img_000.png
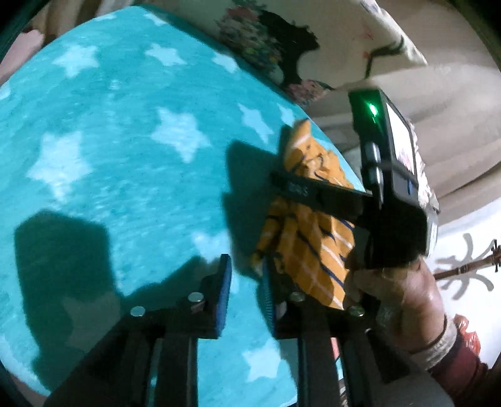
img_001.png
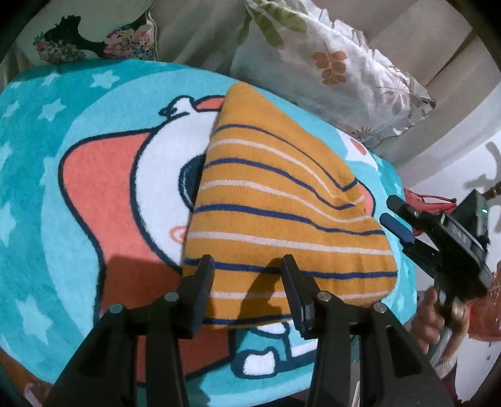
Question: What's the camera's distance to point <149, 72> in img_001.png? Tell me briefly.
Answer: 23.2 cm, roughly.

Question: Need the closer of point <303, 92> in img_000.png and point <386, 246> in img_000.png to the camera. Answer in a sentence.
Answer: The nearer one is point <386, 246> in img_000.png.

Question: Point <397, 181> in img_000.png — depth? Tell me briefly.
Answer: 9.3 cm or so.

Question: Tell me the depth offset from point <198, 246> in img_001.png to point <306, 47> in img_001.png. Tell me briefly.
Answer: Roughly 8.8 cm farther from the camera.

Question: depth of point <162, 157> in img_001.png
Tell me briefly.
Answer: 19.5 cm, roughly.

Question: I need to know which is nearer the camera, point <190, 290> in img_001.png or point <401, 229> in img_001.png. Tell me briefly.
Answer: Point <190, 290> in img_001.png, it seems.

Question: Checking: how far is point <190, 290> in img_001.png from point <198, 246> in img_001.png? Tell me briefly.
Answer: Roughly 5.7 cm.

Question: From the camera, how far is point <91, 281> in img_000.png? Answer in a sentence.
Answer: It's roughly 8.3 cm from the lens.

